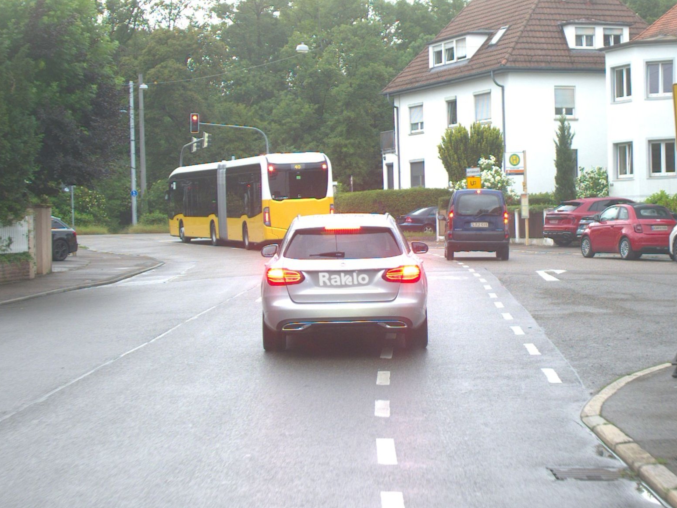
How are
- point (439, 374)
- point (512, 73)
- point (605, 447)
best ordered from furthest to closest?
point (512, 73)
point (439, 374)
point (605, 447)

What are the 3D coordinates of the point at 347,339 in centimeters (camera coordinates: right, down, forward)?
(9, 85, 1505)

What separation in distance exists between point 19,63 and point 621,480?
26198 mm

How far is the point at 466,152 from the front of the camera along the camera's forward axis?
6132 cm

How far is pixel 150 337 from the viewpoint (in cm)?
1889

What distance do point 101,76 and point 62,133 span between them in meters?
2.18

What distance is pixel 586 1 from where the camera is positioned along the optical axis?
233 ft

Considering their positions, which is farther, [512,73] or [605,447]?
[512,73]

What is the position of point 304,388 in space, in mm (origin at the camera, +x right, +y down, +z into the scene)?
(-324, 1255, 14160)

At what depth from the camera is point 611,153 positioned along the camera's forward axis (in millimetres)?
69587

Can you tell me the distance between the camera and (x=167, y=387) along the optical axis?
13.6 m

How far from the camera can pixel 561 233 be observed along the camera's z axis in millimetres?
51289

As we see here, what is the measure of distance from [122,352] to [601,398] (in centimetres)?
607

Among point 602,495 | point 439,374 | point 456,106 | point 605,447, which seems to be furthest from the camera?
point 456,106

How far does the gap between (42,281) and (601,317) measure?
18602mm

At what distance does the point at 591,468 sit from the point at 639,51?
5165cm

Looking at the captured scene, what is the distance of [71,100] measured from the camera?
36.8 meters

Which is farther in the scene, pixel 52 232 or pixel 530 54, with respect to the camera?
pixel 530 54

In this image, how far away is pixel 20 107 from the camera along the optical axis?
32693 millimetres

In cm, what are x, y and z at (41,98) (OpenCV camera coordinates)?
(-651, -340, 3302)

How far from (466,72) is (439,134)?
456 cm

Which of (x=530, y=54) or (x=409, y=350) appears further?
(x=530, y=54)

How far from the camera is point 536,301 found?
23.3 m
